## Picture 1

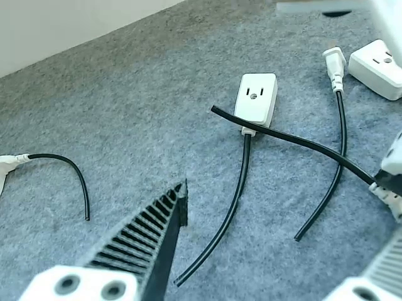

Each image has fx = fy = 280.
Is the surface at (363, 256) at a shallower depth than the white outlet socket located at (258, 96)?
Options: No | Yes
Yes
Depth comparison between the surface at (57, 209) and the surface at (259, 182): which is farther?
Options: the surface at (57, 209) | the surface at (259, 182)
the surface at (57, 209)
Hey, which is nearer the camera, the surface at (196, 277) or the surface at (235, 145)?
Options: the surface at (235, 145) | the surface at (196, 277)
the surface at (196, 277)
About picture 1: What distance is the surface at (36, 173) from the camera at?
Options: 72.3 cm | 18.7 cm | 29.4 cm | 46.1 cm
29.4 cm
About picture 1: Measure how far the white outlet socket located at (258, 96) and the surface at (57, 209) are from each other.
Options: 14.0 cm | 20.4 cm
20.4 cm
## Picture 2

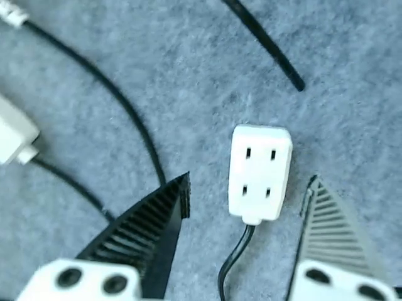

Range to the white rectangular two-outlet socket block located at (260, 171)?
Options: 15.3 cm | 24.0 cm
15.3 cm
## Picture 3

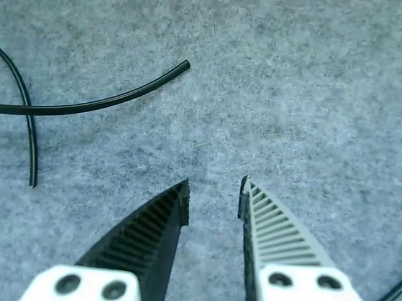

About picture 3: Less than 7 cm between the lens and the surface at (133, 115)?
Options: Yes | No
No
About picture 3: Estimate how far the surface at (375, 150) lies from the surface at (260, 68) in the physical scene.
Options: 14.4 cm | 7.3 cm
7.3 cm
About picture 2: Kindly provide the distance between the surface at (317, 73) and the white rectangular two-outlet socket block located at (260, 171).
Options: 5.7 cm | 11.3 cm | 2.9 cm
5.7 cm
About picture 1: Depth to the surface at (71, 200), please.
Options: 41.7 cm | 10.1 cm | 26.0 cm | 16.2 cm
26.0 cm
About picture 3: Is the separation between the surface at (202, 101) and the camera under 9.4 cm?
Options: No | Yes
No
